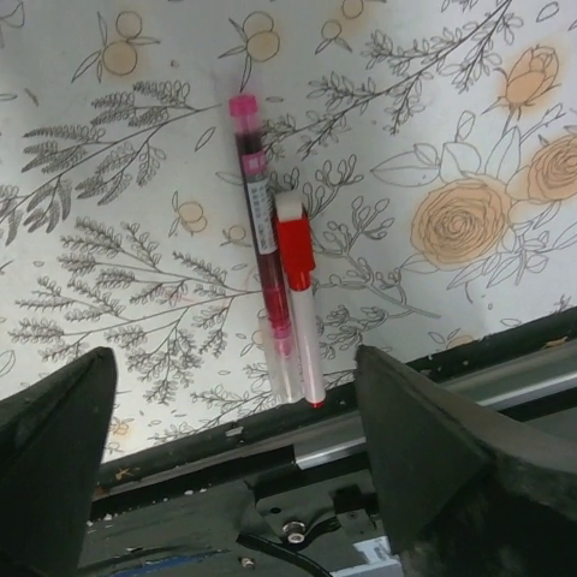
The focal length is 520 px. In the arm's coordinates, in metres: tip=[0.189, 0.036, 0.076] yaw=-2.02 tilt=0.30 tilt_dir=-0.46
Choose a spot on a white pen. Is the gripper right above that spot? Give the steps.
White pen: at (293, 222)
Going straight down, the gripper lands at: (235, 239)
Offset right in the image ≈ 0.021 m
Offset up in the image ≈ 0.014 m
Image right, in the arm's axes = (cos(yaw), sin(yaw)) = (cos(-2.02), sin(-2.02)) = (-0.434, -0.901)
Image up, in the arm's axes = (-sin(yaw), cos(yaw)) = (0.901, -0.434)
Move = offset right × image right + offset up × image up = 0.021 × (-0.434, -0.901) + 0.014 × (0.901, -0.434) = (0.003, -0.025) m
Goal = tip + move = (0.189, 0.036) + (0.003, -0.025) = (0.192, 0.011) m
Length of the move = √(0.003² + (-0.025)²) = 0.025 m
Lined up (within 0.02 m)? 0.025 ≥ 0.02, so no
